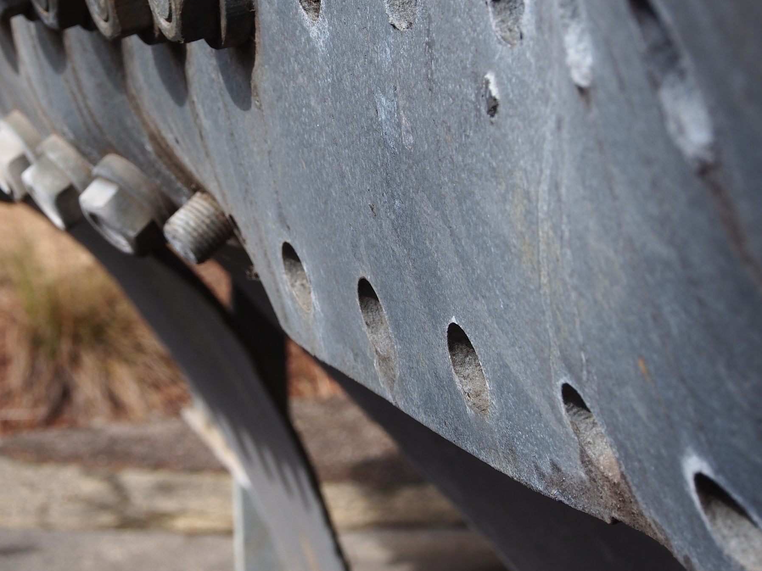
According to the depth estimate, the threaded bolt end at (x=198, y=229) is 0.479 m from the camera.
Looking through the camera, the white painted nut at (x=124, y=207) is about 0.502 m away.
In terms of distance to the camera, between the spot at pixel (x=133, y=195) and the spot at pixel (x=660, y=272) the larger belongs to the spot at pixel (x=133, y=195).
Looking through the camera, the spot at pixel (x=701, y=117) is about 0.263 m away.
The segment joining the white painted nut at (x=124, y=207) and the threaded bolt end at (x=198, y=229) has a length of 0.033 m.
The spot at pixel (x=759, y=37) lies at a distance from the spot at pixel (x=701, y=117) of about 0.018 m.
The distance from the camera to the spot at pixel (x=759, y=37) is 0.250 m.
